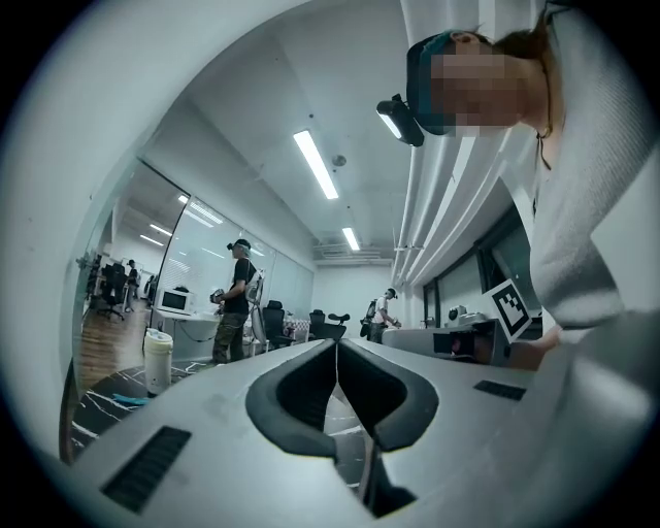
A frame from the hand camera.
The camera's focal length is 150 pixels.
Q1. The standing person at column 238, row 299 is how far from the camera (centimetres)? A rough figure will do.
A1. About 148 centimetres

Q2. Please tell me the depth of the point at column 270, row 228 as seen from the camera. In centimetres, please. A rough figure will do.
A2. About 335 centimetres

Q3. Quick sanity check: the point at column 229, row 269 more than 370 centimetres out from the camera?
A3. No

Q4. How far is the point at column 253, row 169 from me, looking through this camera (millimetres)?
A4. About 2490 millimetres

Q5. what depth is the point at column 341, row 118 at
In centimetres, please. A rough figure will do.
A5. About 160 centimetres

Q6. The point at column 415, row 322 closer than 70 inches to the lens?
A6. No

